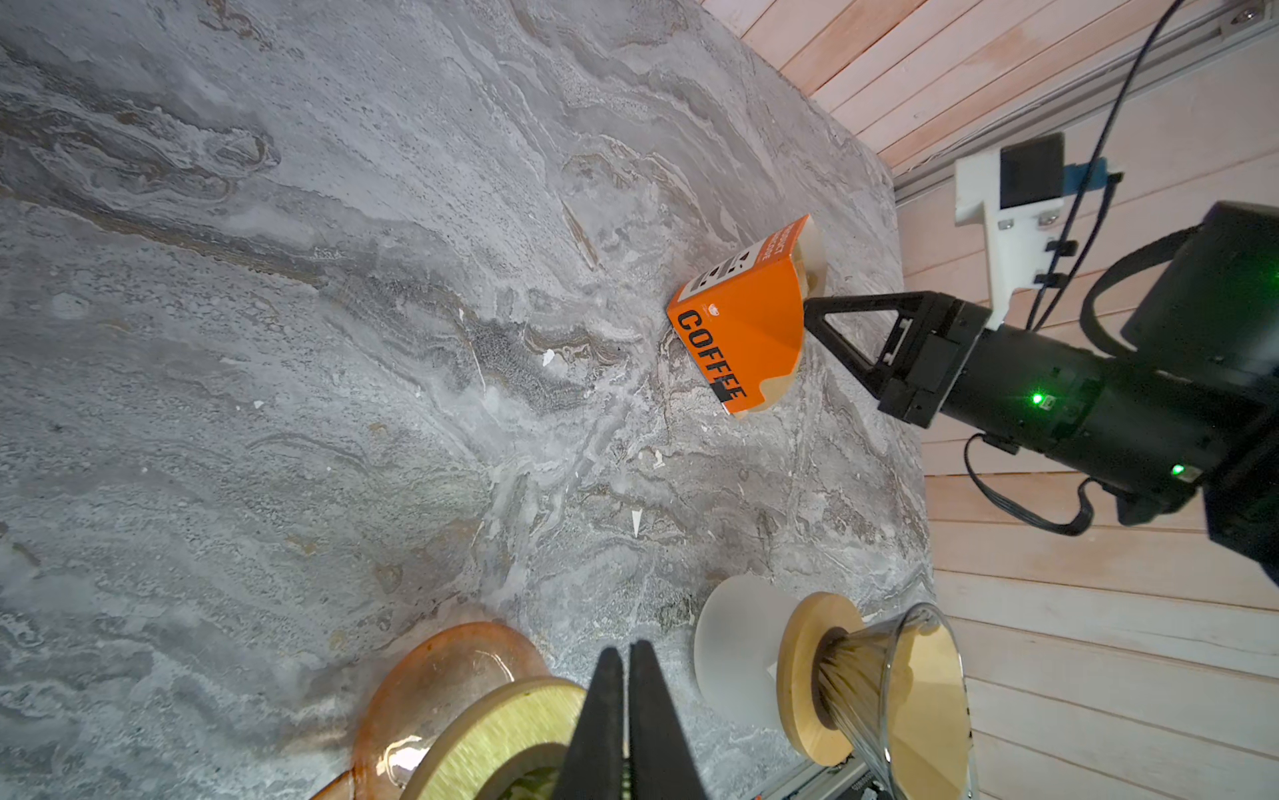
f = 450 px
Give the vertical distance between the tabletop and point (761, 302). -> 8.4 centimeters
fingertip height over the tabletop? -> 19.6 centimeters
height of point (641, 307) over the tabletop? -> 0.0 centimeters
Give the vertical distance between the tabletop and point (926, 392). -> 18.1 centimeters
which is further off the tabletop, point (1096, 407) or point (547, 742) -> Point (1096, 407)
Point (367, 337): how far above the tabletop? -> 0.0 centimeters
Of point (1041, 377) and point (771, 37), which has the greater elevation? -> Point (1041, 377)
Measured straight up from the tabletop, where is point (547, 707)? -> 10.1 centimeters
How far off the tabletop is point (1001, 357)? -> 20.8 centimeters
